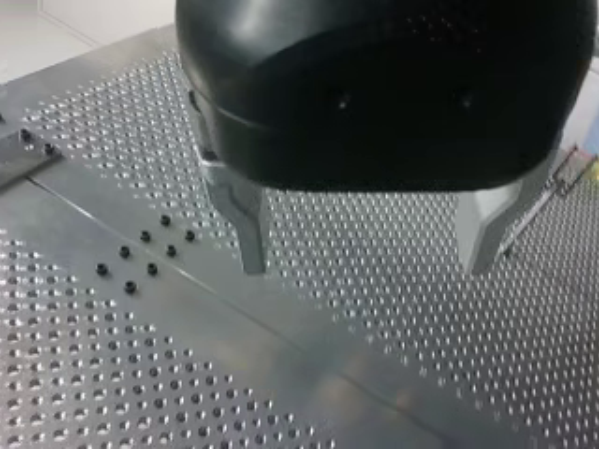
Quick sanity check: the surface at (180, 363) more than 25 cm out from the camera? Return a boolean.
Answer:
True
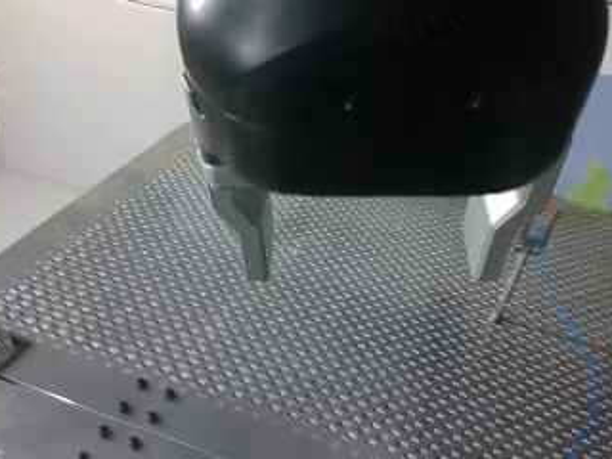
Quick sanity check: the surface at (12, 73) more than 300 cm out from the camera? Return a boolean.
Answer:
False
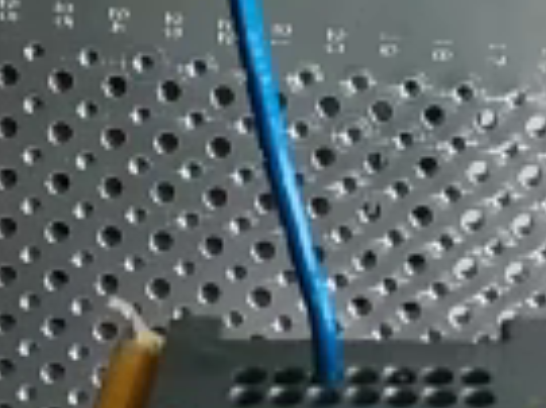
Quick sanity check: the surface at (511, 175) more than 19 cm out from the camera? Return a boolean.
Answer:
True
